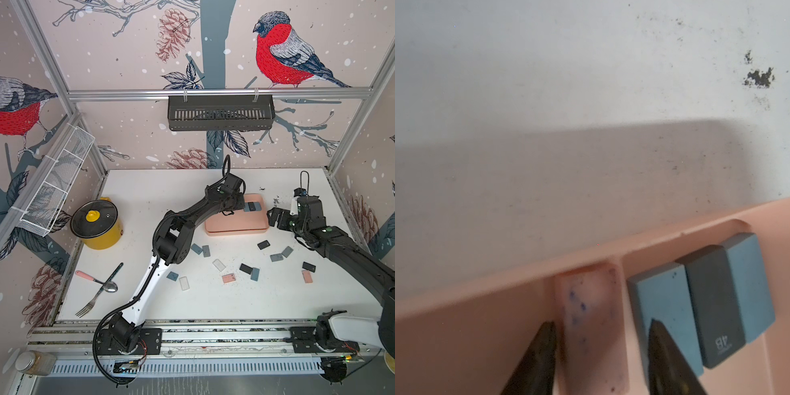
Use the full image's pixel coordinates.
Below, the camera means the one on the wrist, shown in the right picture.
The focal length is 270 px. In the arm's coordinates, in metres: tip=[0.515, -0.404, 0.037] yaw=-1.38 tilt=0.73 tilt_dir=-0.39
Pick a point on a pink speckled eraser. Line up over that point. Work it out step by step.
Pink speckled eraser: at (593, 333)
Spot straight below the gripper: (596, 330)
Gap right in the image ≈ -0.001 m
Gap up in the image ≈ -0.001 m
Image right, in the arm's axes = (cos(yaw), sin(yaw)) = (cos(-1.38), sin(-1.38)) = (0.190, -0.982)
Image up, in the arm's axes = (-sin(yaw), cos(yaw)) = (0.982, 0.190)
Move = gap right × image right + gap up × image up = -0.001 × (0.190, -0.982) + (-0.001) × (0.982, 0.190) = (-0.001, 0.001) m
Target = tip + move = (0.515, -0.404) + (-0.001, 0.001) = (0.514, -0.403) m
Length of the move = √((-0.001)² + 0.001²) = 0.001 m
Already lined up (within 0.02 m)? 0.001 < 0.02, so yes
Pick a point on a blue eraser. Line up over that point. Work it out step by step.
Blue eraser: at (659, 304)
Spot straight below the gripper: (596, 330)
Gap right in the image ≈ 0.029 m
Gap up in the image ≈ 0.006 m
Image right, in the arm's axes = (cos(yaw), sin(yaw)) = (cos(-1.38), sin(-1.38)) = (0.190, -0.982)
Image up, in the arm's axes = (-sin(yaw), cos(yaw)) = (0.982, 0.190)
Move = gap right × image right + gap up × image up = 0.029 × (0.190, -0.982) + 0.006 × (0.982, 0.190) = (0.011, -0.027) m
Target = tip + move = (0.515, -0.404) + (0.011, -0.027) = (0.526, -0.431) m
Length of the move = √(0.011² + (-0.027)²) = 0.029 m
Already lined up (within 0.02 m)? 0.029 ≥ 0.02, so no
